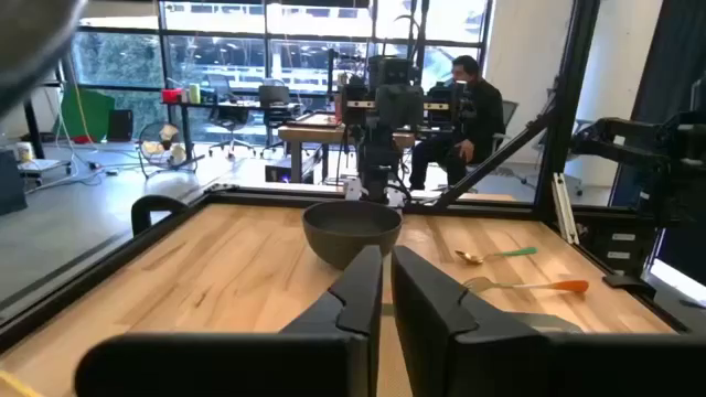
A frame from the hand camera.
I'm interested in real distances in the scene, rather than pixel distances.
distance from point (412, 319) to point (22, 265) is roughly 2.98 metres
In this image, point (632, 217) is behind point (412, 319) by roughly 0.66 metres.
Between point (22, 265) and point (409, 117), the object deeper in the scene is point (22, 265).
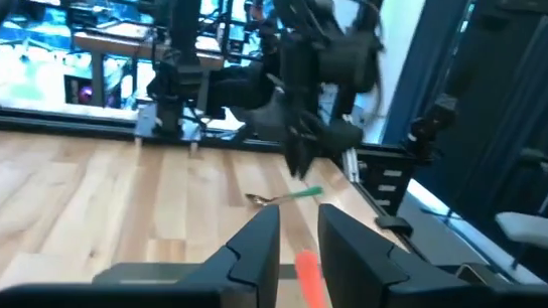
distance from point (504, 84) to point (519, 41) is roughly 0.25 metres
In this image, point (75, 8) is behind point (271, 221) by roughly 3.51 metres.
Between point (442, 32) and point (105, 168), the object deeper in the scene is point (442, 32).
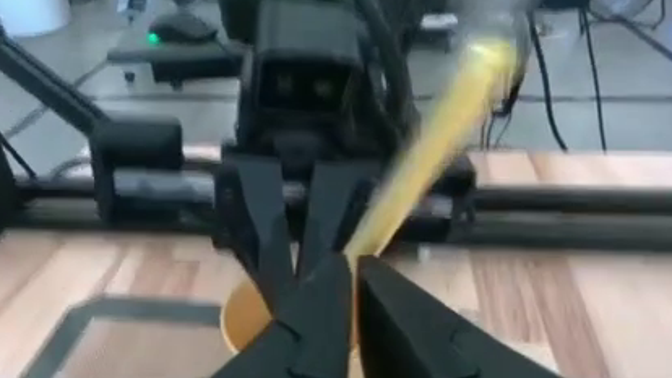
distance from point (143, 249) to point (103, 26) is roughly 3.92 metres
In this image, point (127, 2) is behind point (473, 232) by roughly 2.23 metres.
Between point (560, 42) and point (143, 249), the object deeper in the scene is point (560, 42).
